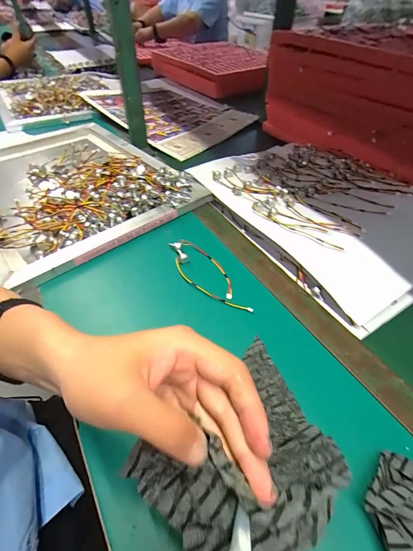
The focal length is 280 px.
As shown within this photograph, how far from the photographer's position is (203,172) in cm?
70.0

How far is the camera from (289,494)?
0.472ft

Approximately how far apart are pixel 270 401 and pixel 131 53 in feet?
2.36

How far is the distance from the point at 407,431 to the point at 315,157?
0.61 metres

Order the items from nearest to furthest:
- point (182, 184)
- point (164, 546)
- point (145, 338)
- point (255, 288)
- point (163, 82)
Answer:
point (145, 338)
point (164, 546)
point (255, 288)
point (182, 184)
point (163, 82)

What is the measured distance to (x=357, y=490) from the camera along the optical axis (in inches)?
10.49

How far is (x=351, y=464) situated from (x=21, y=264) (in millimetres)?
515

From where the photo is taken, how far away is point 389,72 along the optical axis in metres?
0.56

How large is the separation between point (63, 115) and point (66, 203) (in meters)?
0.53

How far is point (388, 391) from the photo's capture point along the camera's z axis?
32.9 cm

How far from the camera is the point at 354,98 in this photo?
64.6 centimetres

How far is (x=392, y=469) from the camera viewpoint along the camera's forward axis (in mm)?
271

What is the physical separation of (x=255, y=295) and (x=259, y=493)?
0.939ft

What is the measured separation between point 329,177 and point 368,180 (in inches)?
2.99

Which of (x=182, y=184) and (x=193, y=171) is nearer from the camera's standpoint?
(x=182, y=184)

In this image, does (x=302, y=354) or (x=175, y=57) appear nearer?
(x=302, y=354)

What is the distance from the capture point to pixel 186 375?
176 mm

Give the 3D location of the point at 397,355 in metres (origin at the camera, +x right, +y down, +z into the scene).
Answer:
(0.267, 0.112, 0.387)

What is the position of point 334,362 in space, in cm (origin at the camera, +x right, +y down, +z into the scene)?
(16.4, 11.2, 35.4)

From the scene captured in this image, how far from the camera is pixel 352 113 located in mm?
654

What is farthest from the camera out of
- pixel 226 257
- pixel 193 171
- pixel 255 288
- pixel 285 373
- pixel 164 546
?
pixel 193 171

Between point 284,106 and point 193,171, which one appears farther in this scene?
point 284,106

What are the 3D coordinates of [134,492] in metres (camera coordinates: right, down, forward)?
(-0.069, 0.208, 0.265)
